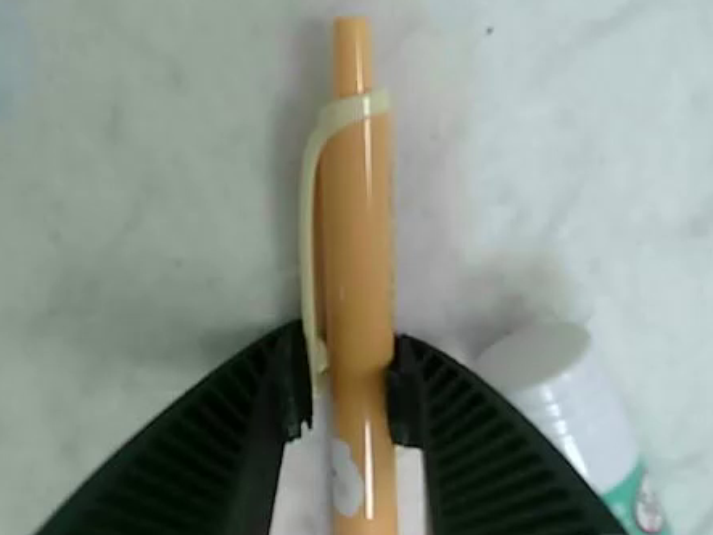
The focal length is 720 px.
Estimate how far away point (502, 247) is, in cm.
12.8
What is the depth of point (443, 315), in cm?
13.0
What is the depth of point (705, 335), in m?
0.136
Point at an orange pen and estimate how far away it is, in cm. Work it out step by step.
Position in the image: (356, 232)
Endpoints: (305, 326), (394, 325)
Apparent size = sqrt((394 - 305)^2 + (326 - 325)^2) = 89 px
True size: about 1.5 cm
Depth = focal length * true size / apparent size = 720 * 1.5 / 89 = 12.1 cm
